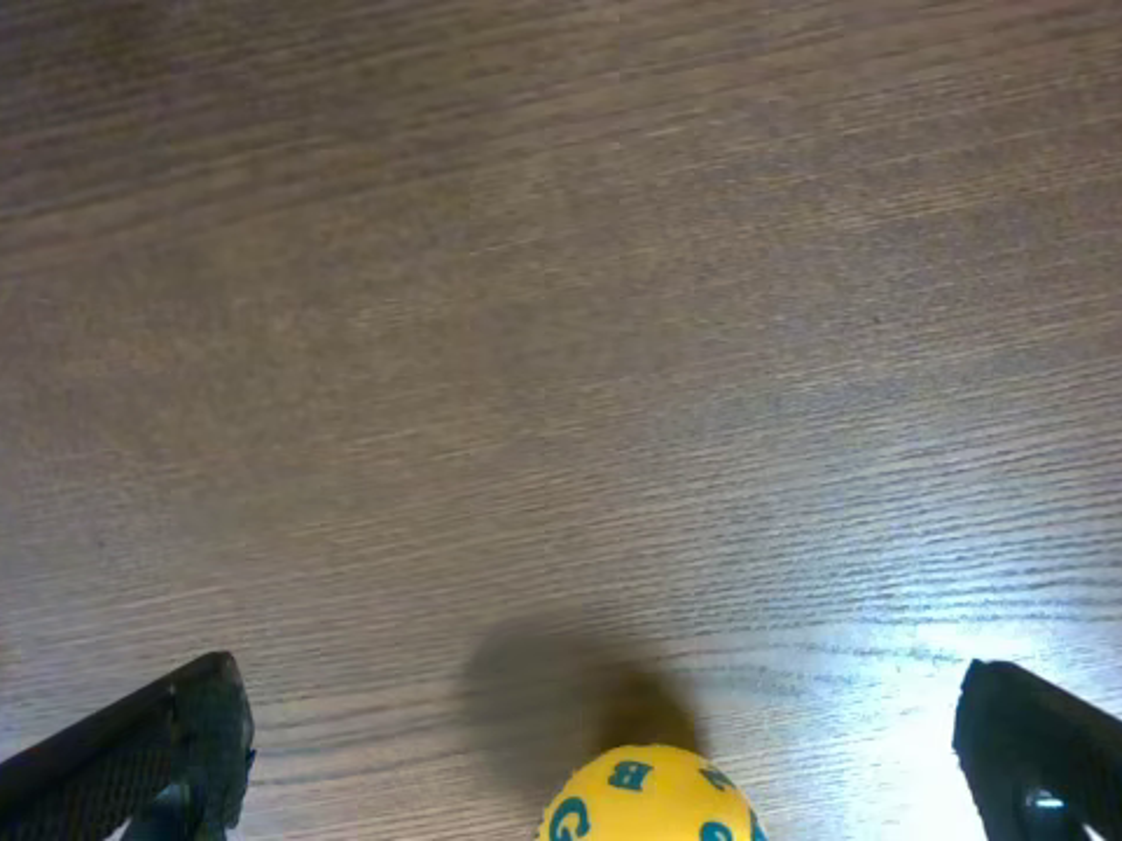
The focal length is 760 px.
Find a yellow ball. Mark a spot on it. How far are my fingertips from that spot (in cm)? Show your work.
Where the fingertips would meet: at (611, 696), depth ≈ 9.5 cm
Yellow ball: at (648, 795), depth ≈ 19.3 cm
Ahead = object depth - fingertip depth = 19.3 - 9.5 = 9.8 cm
Right of the fingertips ≈ 0.9 cm
Down from the fingertips ≈ 6.2 cm
Straight-line distance = sqrt(ahead^2 + right^2 + down^2) = sqrt(9.8^2 + 0.9^2 + 6.2^2) = 11.6 cm
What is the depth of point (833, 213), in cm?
20.8
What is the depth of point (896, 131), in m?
0.204
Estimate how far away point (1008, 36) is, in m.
0.200
